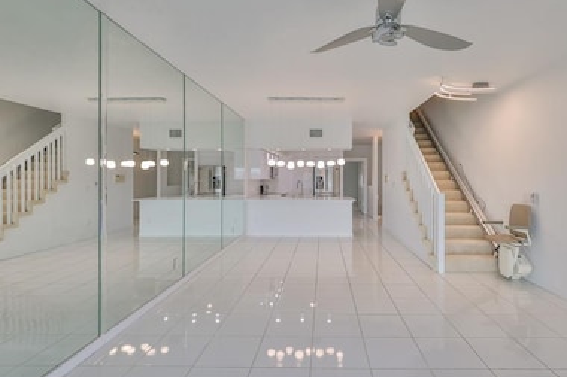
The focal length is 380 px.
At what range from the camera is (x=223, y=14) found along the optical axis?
3235mm

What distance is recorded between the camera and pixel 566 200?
4.43m

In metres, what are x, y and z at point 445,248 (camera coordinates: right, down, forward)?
(2.65, 0.94, 6.03)

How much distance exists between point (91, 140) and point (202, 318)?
210 centimetres

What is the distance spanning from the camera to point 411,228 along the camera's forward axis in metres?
7.57

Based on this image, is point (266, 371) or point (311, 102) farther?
point (311, 102)

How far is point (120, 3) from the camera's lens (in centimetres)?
316

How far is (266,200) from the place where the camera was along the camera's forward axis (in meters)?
9.44

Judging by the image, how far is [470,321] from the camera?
390cm

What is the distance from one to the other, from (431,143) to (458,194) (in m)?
2.04

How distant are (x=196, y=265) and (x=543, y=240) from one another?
505 cm

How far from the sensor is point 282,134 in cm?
931

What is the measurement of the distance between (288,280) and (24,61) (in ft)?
13.0

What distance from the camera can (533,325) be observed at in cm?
375

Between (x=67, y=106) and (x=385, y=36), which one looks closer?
(x=385, y=36)

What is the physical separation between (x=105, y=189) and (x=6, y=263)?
3.17 ft

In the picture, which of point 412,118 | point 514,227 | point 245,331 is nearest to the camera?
point 245,331

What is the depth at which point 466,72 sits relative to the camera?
191 inches

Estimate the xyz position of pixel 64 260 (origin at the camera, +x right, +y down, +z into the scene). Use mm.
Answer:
(-2017, 644, 3751)

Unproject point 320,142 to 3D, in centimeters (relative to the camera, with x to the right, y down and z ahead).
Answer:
(94, -118, 920)

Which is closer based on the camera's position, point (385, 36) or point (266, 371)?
point (385, 36)

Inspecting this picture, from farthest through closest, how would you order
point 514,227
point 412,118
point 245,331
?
1. point 412,118
2. point 514,227
3. point 245,331

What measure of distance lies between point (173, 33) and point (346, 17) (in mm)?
1757
